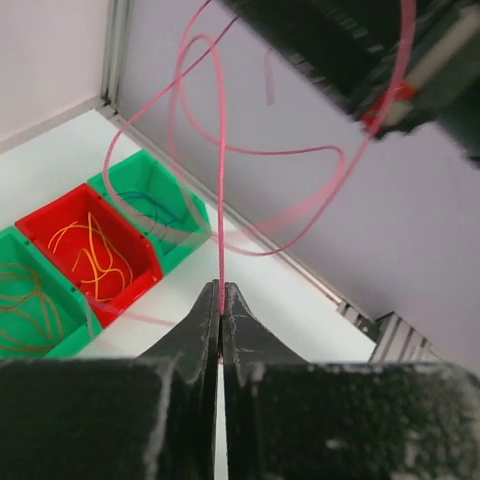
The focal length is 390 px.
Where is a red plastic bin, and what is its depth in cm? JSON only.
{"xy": [114, 269], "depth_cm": 61.0}
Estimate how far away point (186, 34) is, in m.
0.616
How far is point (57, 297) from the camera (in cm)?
53.6
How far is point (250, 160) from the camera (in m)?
0.722
